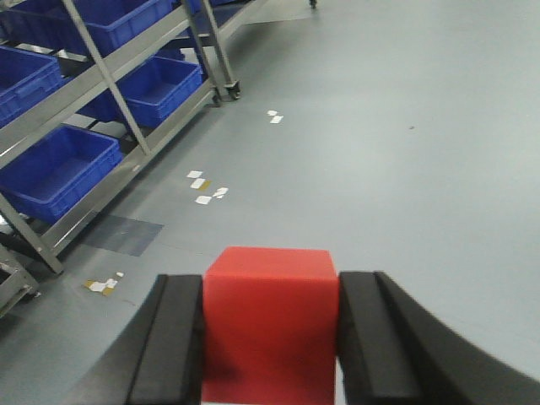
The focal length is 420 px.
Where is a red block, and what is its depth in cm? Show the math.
Location: (271, 330)
Edges: (205, 324), (337, 328)
Size in pixels = √((337 - 205)² + (328 - 324)²) = 132 px
True size ≈ 3.3 cm
Depth = focal length · true size / size in pixels = 420 · 3.3 / 132 = 10.5 cm
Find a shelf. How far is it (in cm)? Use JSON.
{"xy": [126, 60], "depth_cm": 155.9}
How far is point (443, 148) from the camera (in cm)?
171.4
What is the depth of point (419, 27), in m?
2.606
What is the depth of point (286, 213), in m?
1.587
